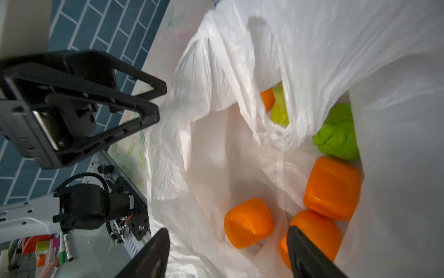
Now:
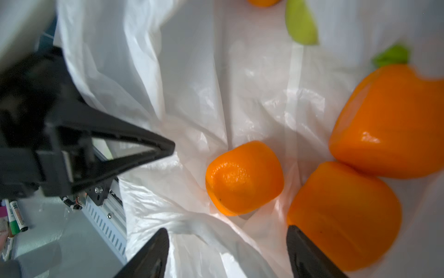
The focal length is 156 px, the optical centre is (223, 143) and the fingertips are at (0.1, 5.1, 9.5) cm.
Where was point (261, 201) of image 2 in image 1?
[260, 237]
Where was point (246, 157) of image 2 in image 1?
[249, 208]
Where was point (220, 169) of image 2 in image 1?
[233, 217]
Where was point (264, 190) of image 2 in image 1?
[261, 230]
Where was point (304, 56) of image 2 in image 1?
[284, 141]
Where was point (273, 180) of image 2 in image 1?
[266, 223]
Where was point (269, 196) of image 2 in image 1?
[265, 234]
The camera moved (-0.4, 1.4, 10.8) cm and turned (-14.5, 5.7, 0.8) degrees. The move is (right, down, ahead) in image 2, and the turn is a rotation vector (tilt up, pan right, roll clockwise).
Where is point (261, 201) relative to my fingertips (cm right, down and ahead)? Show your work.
Same point in image 1: (260, 237)
Lens distortion: small
With the camera's turn undone = (260, 237) rotated by (14.5, -5.7, -0.8) degrees = (242, 188)
Shift in x = 242 - 261 = -19 px
Pixels from centre = 242 - 223 = 19 px
Depth = (focal length * move right - pixels from centre * move ahead) / shift = (156 * (-0.4) - 19 * 10.8) / (-19) = (-62.4 - 205.2) / (-19) = -267.6 / (-19) = 14.1 cm
Right of the camera ≈ 3.5 cm
Down from the camera ≈ 4.9 cm
Offset = (right, down, depth) - fingertips = (3.5, 4.9, 14.1) - (0.1, 5.1, 9.5) = (3.4, -0.2, 4.6) cm
If I closed now, would that point be between the fingertips? no
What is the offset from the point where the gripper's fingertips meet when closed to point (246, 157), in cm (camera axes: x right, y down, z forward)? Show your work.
Same point in image 1: (249, 208)
Lens distortion: small
With the camera's turn undone = (249, 208) rotated by (14.5, -5.7, -0.8) degrees = (233, 165)
Shift in x = 233 - 246 = -13 px
Pixels from centre = 233 - 223 = 10 px
Depth = (focal length * move right - pixels from centre * move ahead) / shift = (156 * (-0.4) - 10 * 10.8) / (-13) = (-62.4 - 108) / (-13) = -170.4 / (-13) = 13.1 cm
Right of the camera = (x - centre x) * depth / focal length = (246 - 223) * 13.1 / 156 = 1.9 cm
Down from the camera = (y - centre y) * depth / focal length = (157 - 143) * 13.1 / 156 = 1.2 cm
Offset = (right, down, depth) - fingertips = (1.9, 1.2, 13.1) - (0.1, 5.1, 9.5) = (1.8, -3.9, 3.6) cm
If I closed now, would that point be between the fingertips? no
